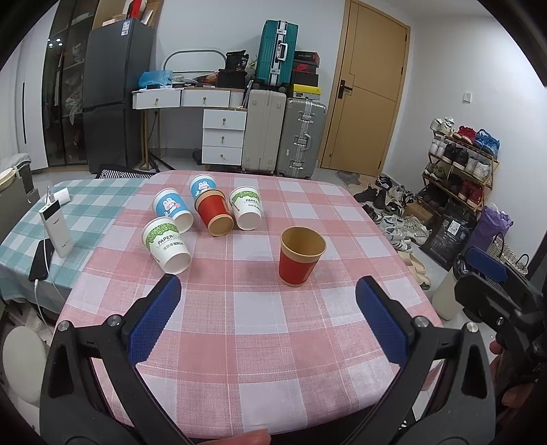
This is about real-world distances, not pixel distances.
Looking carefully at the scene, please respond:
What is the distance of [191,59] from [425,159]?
2663mm

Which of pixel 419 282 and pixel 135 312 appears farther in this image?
pixel 419 282

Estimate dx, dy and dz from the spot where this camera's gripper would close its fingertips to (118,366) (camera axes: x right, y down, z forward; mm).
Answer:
(-50, 16, -88)

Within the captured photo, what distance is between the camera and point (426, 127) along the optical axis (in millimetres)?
1730

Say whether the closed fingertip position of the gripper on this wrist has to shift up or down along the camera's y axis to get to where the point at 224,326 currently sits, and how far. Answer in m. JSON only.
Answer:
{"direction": "down", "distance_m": 0.124}

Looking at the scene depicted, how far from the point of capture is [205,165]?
1.844m

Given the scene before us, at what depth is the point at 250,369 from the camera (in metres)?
0.216

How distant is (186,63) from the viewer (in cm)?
153.7

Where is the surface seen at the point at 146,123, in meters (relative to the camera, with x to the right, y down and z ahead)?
(-1.172, -0.890, 1.653)

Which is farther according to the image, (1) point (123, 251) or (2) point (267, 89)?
(2) point (267, 89)

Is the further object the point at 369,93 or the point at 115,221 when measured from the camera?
the point at 369,93

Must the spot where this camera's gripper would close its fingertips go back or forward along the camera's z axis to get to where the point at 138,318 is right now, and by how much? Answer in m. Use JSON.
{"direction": "back", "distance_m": 0.061}

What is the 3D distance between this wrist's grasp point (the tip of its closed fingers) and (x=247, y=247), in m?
0.295

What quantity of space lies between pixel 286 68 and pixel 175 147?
55.59 inches

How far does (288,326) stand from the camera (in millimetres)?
282

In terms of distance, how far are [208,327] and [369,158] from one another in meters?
2.750

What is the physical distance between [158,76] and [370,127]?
94.13 inches

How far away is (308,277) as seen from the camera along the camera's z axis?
1.223ft

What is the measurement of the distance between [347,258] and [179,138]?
215.5 cm

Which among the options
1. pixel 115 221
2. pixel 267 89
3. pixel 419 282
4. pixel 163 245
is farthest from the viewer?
pixel 267 89

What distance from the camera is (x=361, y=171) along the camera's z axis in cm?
252.9

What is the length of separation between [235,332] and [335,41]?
2.571 metres

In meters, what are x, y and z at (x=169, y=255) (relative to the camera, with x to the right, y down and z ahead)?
(-0.154, 0.062, 0.299)

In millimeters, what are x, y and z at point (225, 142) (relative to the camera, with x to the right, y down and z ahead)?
(-357, -614, 1679)

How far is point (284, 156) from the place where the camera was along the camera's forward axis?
1.782 m

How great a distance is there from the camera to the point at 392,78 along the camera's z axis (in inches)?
73.24

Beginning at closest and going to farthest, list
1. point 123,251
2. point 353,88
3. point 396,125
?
point 123,251 < point 353,88 < point 396,125
